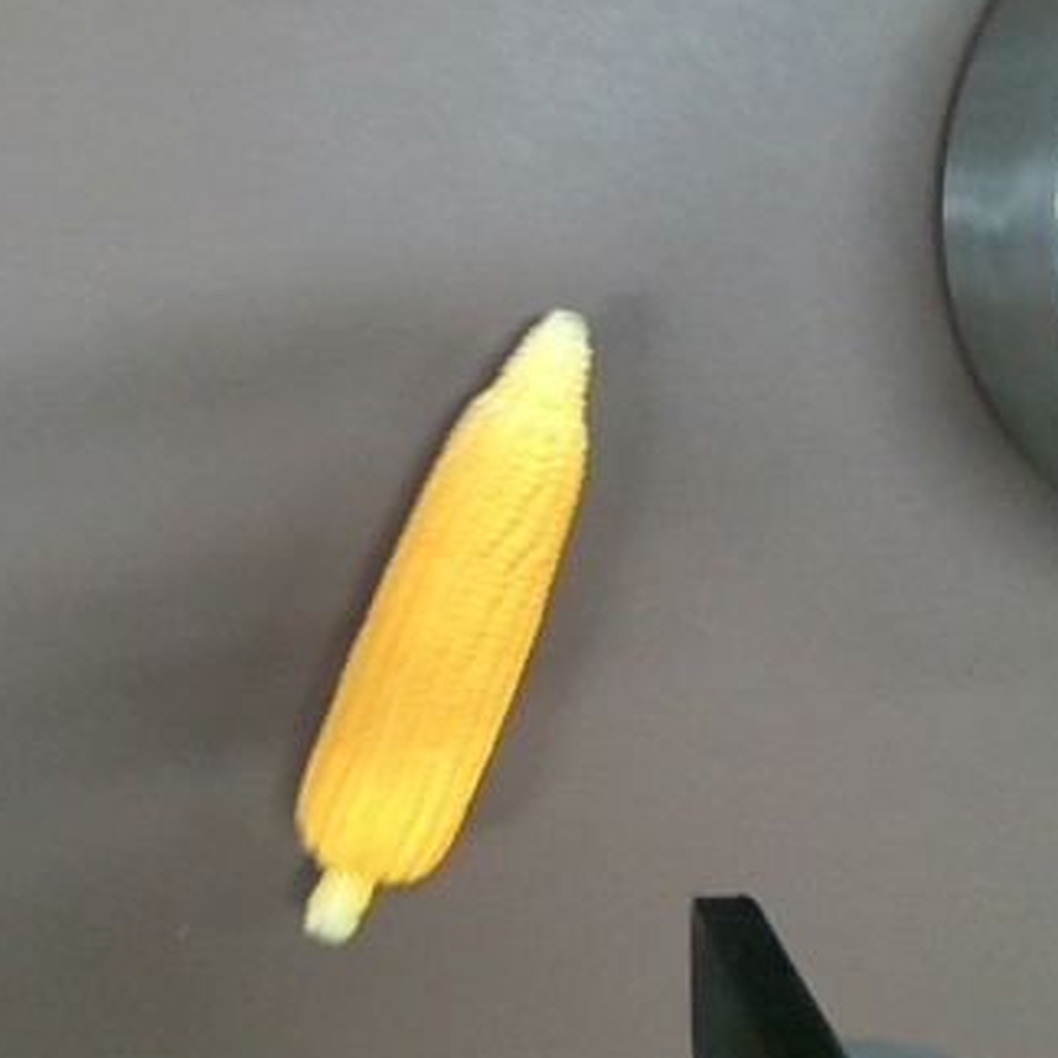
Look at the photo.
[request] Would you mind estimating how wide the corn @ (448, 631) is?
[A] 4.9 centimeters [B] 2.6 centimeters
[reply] [A] 4.9 centimeters
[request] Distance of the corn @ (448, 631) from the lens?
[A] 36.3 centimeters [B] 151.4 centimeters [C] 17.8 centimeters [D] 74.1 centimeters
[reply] [A] 36.3 centimeters
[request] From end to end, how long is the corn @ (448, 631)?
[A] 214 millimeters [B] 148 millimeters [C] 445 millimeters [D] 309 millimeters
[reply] [A] 214 millimeters
